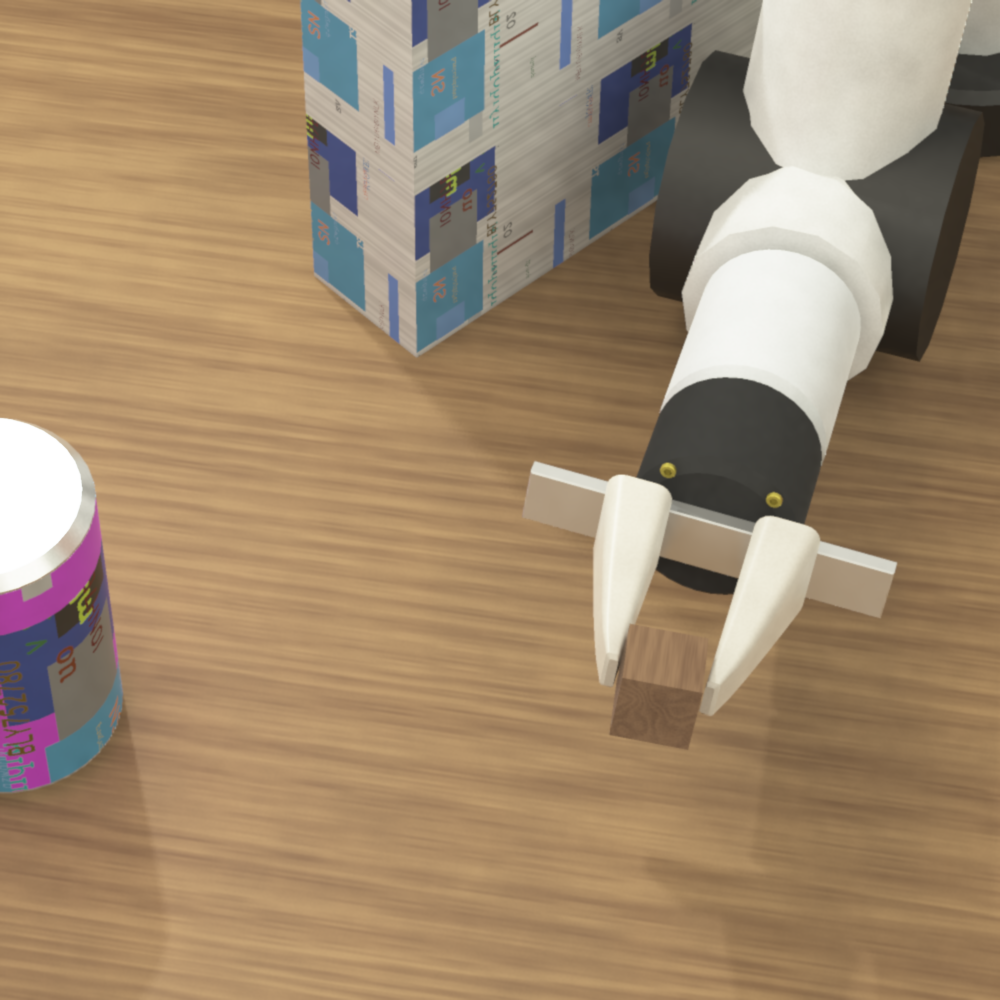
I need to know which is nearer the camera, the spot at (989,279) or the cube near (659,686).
The cube near (659,686).

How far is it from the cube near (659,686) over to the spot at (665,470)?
Roughly 8.8 cm.

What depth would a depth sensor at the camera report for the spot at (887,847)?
Roughly 99.5 cm.

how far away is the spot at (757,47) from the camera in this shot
Roughly 106.3 cm.

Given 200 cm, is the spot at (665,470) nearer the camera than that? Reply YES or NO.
YES.

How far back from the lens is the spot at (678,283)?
Roughly 109.6 cm.

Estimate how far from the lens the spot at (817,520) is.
Roughly 108.7 cm.

